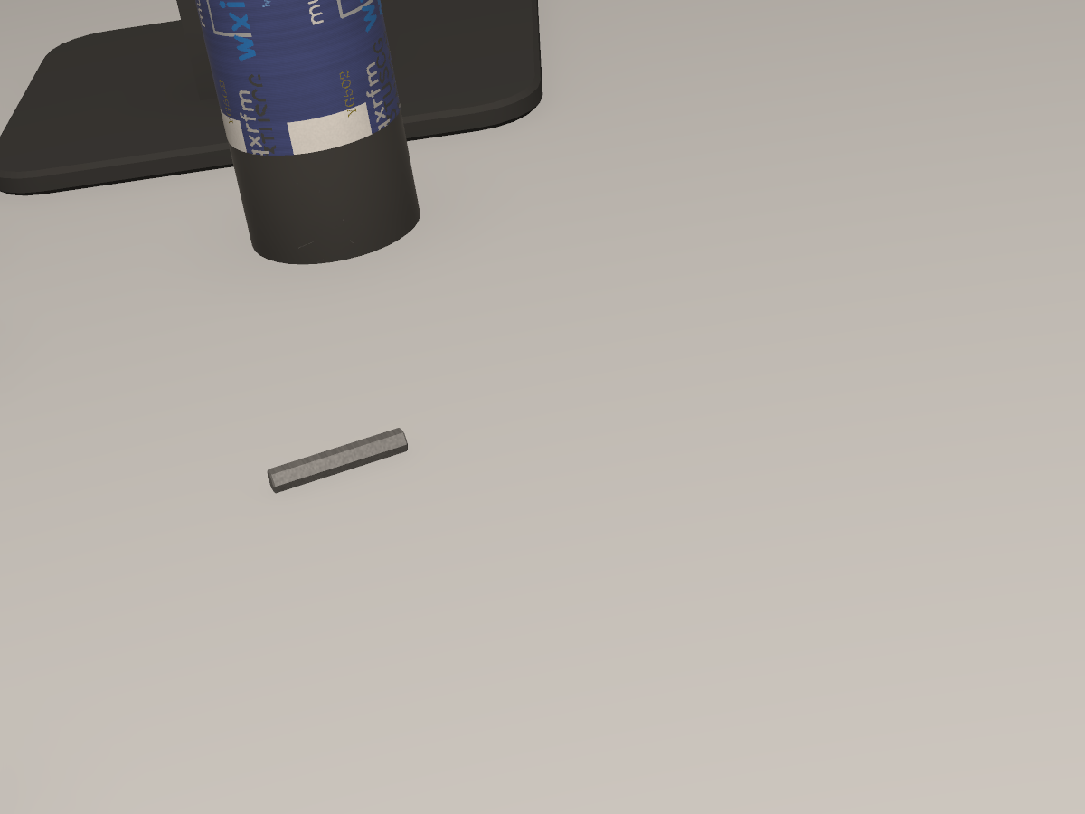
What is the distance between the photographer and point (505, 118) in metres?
0.817

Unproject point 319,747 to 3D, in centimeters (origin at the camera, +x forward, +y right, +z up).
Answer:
(49.0, -5.1, -7.7)

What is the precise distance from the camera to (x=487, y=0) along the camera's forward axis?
0.926 metres

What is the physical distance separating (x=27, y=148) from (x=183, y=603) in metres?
0.348

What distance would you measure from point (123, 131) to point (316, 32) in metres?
0.179

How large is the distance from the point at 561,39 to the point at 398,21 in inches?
2.88

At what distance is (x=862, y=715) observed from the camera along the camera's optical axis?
471mm

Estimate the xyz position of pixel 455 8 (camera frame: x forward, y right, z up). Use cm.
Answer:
(92.2, -3.7, 17.0)

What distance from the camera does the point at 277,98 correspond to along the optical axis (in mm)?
702

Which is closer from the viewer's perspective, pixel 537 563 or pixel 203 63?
pixel 537 563

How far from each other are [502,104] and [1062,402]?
1.003ft

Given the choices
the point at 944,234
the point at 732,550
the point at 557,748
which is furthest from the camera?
the point at 944,234

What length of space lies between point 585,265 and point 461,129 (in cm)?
13.9

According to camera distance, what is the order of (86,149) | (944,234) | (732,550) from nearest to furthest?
(732,550) → (944,234) → (86,149)

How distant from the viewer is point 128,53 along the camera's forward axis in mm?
934

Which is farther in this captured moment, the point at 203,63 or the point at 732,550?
the point at 203,63

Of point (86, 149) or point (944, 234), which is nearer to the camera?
point (944, 234)

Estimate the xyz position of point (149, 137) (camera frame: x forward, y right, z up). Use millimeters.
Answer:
(837, -153, 105)

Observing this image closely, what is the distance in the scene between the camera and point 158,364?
680 millimetres

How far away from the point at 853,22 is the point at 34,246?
0.333 meters

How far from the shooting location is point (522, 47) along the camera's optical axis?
865 millimetres

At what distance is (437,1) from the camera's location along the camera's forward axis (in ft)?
3.068

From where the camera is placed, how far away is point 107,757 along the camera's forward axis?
1.636 feet
